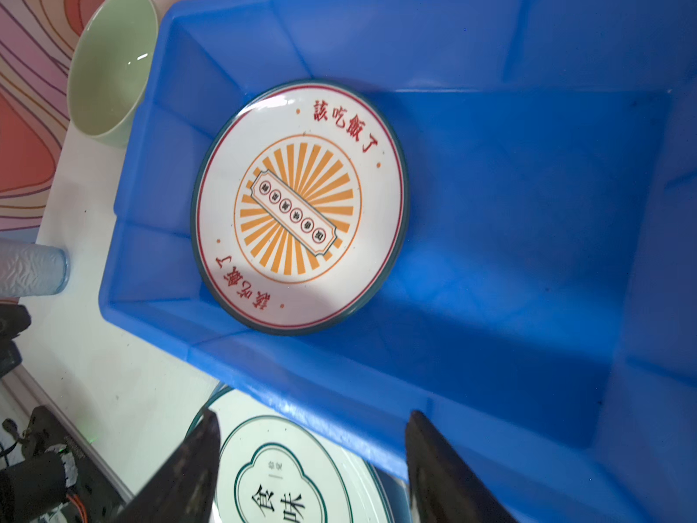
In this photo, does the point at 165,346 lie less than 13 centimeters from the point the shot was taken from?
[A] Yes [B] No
B
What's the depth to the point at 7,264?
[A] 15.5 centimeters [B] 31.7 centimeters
B
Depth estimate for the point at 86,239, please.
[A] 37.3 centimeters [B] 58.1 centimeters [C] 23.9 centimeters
A
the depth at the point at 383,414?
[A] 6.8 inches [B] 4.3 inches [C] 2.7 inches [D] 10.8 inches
A
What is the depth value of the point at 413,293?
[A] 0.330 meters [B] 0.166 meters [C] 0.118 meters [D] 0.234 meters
D
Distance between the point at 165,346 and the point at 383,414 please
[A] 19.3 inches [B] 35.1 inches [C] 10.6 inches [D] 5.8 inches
D
